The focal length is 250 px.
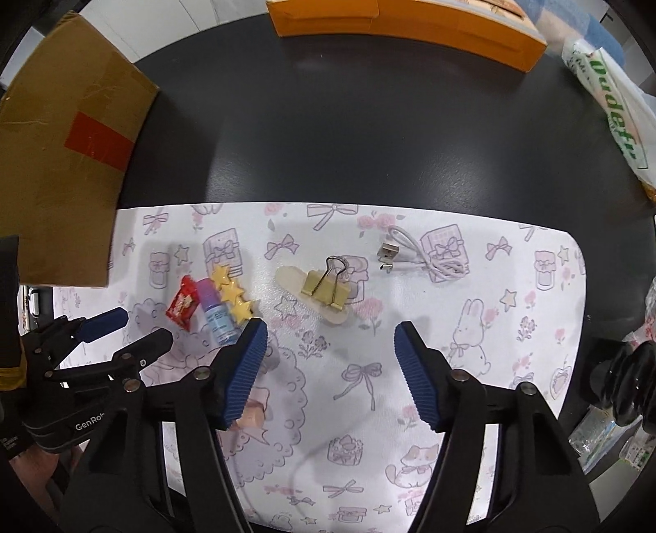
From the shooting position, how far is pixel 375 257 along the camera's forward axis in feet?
0.640

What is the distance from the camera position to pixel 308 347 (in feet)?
0.640

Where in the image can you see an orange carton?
[410, 29]

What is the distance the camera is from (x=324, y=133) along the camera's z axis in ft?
0.687

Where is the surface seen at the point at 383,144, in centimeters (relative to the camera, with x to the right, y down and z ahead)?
(4.7, -10.2, 20.2)

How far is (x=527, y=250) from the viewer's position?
0.179 m

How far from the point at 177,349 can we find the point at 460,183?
0.309 meters

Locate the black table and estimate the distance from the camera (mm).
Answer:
(349, 143), 206 mm

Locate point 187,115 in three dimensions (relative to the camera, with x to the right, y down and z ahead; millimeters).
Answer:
(-169, -173, 232)

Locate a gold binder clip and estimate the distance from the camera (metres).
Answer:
(325, 287), 0.181 metres

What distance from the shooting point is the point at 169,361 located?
20.9 cm

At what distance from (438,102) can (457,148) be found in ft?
0.183

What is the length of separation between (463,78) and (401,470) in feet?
1.366

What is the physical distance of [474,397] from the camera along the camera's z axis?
6.3 centimetres

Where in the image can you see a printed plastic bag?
[615, 102]

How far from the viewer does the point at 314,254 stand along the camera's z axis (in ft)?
0.658

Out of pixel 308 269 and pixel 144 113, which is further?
pixel 144 113

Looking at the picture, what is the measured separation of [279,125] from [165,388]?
22.9cm

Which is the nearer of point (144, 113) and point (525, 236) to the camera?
point (525, 236)

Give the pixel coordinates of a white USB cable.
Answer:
(422, 258)

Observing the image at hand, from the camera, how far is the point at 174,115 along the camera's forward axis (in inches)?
9.27
